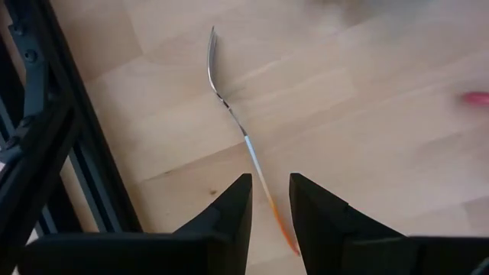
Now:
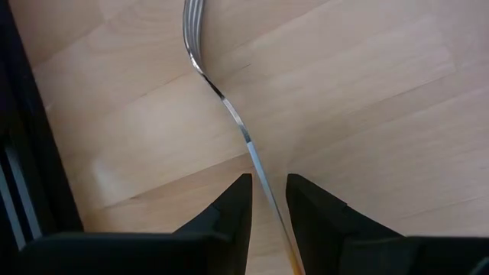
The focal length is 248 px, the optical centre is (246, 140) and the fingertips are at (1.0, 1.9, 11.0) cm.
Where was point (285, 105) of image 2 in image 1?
[267, 113]
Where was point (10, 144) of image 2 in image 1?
[82, 139]
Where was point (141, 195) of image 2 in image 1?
[171, 171]
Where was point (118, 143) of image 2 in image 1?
[154, 135]
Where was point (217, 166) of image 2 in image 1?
[223, 151]
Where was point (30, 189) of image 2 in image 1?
[99, 171]
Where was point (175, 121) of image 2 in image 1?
[196, 121]
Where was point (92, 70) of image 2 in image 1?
[134, 86]
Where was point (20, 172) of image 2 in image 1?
[91, 158]
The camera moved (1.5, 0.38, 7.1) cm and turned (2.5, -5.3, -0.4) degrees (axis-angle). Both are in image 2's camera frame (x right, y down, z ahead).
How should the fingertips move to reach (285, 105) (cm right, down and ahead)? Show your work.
Match in image 1: (267, 113)
Lens distortion: small
Without the rotation = (267, 113) rotated by (-2.5, 5.3, 0.4) degrees = (290, 124)
Disparity in y = 124 - 105 = 19 px
Pixels from centre = 124 - 140 = -16 px
Depth = (focal length × move down - pixels from centre × move ahead) / disparity = (248 × 0.38 - (-16) × 7.1) / 19 = (94.24 - (-113.6)) / 19 = 207.84 / 19 = 10.9 cm
Right of the camera = (x - centre x) × depth / focal length = (285 - 246) × 10.9 / 248 = 1.7 cm
Down from the camera = (y - centre y) × depth / focal length = (105 - 140) × 10.9 / 248 = -1.5 cm
Offset = (right, down, depth) - fingertips = (1.7, -1.5, 10.9) - (1.0, 1.9, 11.0) = (0.7, -3.4, -0.1) cm
If I closed now, would that point be between the fingertips? no
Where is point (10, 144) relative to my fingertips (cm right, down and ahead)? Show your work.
Match in image 1: (82, 139)
Lens distortion: small
Without the rotation = (82, 139) rotated by (-2.5, 5.3, 0.4) degrees = (113, 149)
Disparity in x = 113 - 10 = 103 px
Pixels from centre = 113 - 246 = -133 px
Depth = (focal length × move right - pixels from centre × move ahead) / disparity = (248 × 1.5 - (-133) × 7.1) / 103 = (372 - (-944.3)) / 103 = 1316.3 / 103 = 12.8 cm
Right of the camera ≈ -12.4 cm
Down from the camera ≈ 0.2 cm
Offset = (right, down, depth) - fingertips = (-12.4, 0.2, 12.8) - (1.0, 1.9, 11.0) = (-13.4, -1.7, 1.8) cm
If I closed now, would that point be between the fingertips? no
